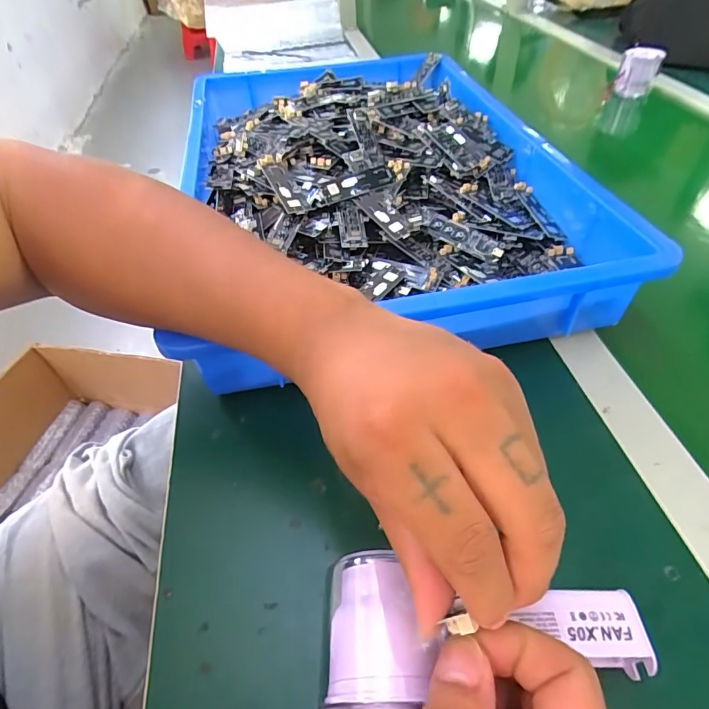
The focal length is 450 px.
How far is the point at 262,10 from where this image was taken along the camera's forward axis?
103.2 cm

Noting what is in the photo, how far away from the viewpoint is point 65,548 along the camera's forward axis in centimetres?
37.2

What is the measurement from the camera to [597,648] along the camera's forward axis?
0.203 m

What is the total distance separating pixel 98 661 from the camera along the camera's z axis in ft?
1.166

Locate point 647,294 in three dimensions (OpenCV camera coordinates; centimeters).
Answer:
(77.1, -15.7, 118.7)

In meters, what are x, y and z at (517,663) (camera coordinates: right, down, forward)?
(0.061, 0.115, 0.167)

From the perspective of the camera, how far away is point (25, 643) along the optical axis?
34.2cm

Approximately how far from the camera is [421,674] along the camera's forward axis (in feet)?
0.586

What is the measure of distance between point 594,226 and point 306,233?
259 mm

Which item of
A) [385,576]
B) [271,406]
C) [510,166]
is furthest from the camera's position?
[510,166]

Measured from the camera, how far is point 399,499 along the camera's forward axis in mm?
144

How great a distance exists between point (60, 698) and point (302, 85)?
26.70 inches

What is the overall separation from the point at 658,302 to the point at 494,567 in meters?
1.302

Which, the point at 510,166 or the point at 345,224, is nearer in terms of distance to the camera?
the point at 345,224

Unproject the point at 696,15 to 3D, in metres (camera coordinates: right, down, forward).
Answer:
(0.576, -0.572, 0.761)

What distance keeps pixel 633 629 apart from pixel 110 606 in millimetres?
370

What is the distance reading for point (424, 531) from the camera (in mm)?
140

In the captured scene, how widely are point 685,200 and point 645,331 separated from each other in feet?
1.118

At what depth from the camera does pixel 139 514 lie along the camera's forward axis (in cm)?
38.2

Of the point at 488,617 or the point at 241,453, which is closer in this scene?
the point at 488,617

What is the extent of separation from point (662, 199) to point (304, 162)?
39.29 inches

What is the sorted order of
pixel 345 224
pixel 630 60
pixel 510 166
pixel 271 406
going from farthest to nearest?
1. pixel 630 60
2. pixel 510 166
3. pixel 345 224
4. pixel 271 406
